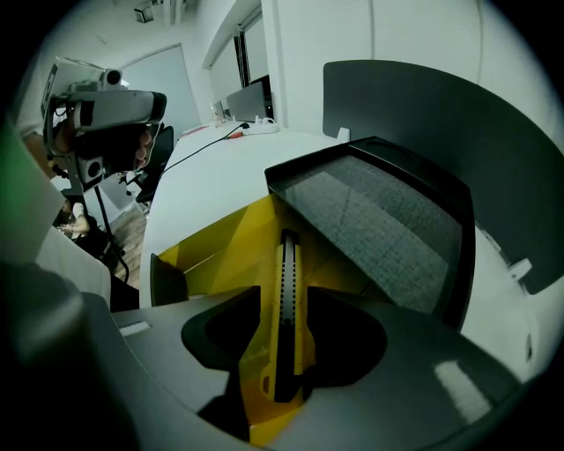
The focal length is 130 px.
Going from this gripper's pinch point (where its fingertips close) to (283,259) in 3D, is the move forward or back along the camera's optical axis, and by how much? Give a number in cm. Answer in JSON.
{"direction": "forward", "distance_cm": 2.6}

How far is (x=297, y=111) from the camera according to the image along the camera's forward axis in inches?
22.23

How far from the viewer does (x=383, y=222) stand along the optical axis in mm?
101

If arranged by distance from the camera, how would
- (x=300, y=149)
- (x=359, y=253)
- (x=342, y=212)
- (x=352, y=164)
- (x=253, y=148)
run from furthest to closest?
(x=253, y=148)
(x=300, y=149)
(x=352, y=164)
(x=342, y=212)
(x=359, y=253)

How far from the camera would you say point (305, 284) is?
130 millimetres

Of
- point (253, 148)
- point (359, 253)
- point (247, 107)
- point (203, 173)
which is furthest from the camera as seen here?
point (247, 107)

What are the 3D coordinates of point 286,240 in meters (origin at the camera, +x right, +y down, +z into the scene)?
(0.004, 0.021, 0.149)

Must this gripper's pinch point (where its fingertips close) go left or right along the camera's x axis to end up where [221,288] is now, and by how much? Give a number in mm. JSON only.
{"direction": "left", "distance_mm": 63}

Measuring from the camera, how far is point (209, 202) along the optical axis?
0.239 metres

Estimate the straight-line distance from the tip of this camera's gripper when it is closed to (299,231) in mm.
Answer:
80

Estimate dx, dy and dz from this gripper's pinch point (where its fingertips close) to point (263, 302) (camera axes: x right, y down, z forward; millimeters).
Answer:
(-12, 27, 14)

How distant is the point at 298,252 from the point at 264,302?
6.3 centimetres

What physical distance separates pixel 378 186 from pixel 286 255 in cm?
13.1

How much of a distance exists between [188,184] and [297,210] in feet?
1.107

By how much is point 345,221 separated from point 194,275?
183 mm

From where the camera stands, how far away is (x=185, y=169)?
15.04 inches

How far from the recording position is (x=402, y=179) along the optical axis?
0.443ft

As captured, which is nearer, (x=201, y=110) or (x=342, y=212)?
(x=342, y=212)

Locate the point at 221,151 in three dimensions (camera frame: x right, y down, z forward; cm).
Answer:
(-23.0, -26.3, 43.6)

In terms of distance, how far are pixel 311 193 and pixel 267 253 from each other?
8.5 centimetres

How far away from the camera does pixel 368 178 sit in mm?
144

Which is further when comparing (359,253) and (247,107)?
(247,107)

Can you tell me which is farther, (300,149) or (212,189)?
(300,149)

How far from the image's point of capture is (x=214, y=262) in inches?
6.08

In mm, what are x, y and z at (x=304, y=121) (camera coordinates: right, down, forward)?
(105, -508, 568)

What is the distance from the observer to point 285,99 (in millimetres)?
566

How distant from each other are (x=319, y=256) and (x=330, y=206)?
0.060 meters
